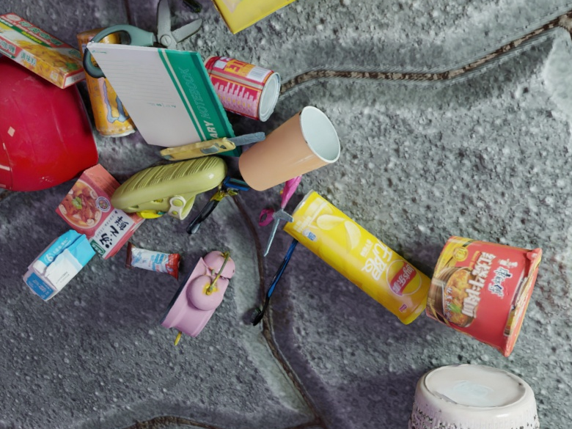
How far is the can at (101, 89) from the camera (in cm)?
94.6
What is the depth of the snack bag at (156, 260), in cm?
107.2
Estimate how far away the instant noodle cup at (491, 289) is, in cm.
83.3
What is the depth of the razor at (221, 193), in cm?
98.9
